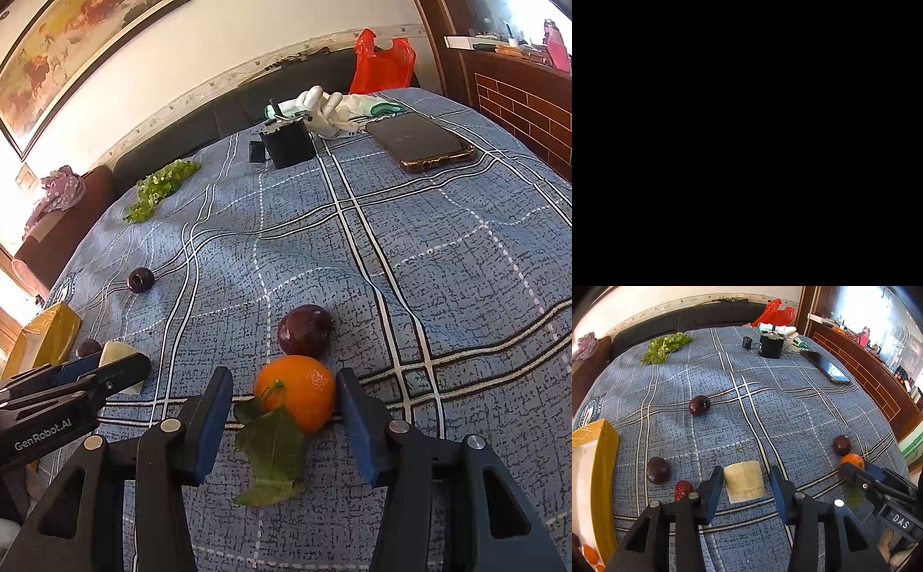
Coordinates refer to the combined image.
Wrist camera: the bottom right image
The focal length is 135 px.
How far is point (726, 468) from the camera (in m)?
0.11
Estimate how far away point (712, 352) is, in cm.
25.9
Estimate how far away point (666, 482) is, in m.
0.12
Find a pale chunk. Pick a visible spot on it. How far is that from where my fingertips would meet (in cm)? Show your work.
Where the fingertips would meet: at (746, 469), depth ≈ 13.1 cm
Pale chunk: at (744, 484), depth ≈ 9.7 cm
Ahead = object depth - fingertip depth = 9.7 - 13.1 = -3.4 cm
Right of the fingertips ≈ -0.1 cm
Down from the fingertips ≈ 0.3 cm
Distance = √(ahead² + right² + down²) = √((-3.4)² + (-0.1)² + 0.3²) = 3.4 cm
